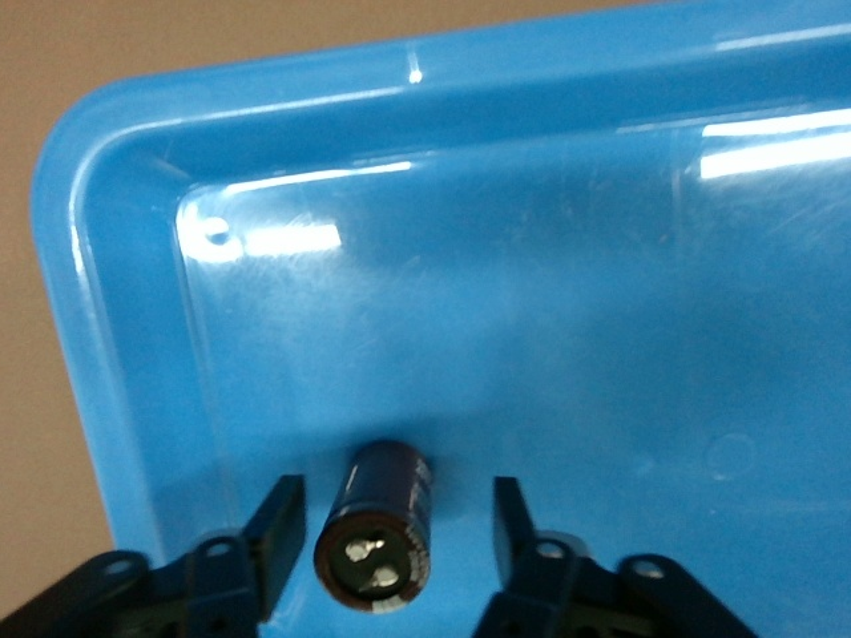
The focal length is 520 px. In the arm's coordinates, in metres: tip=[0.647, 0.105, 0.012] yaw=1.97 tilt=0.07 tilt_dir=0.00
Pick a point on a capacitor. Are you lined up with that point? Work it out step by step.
Capacitor: pixel (378, 525)
Spot straight below the gripper: (397, 519)
Offset right in the image ≈ -0.002 m
Offset up in the image ≈ 0.016 m
Image right, in the arm's axes = (cos(yaw), sin(yaw)) = (cos(1.97), sin(1.97)) = (-0.389, 0.921)
Image up, in the arm's axes = (-sin(yaw), cos(yaw)) = (-0.921, -0.389)
Move = offset right × image right + offset up × image up = -0.002 × (-0.389, 0.921) + 0.016 × (-0.921, -0.389) = (-0.014, -0.008) m
Goal = tip + move = (0.647, 0.105) + (-0.014, -0.008) = (0.633, 0.097) m
Length of the move = √((-0.014)² + (-0.008)²) = 0.016 m
Lined up (within 0.02 m)? 0.016 < 0.02, so yes
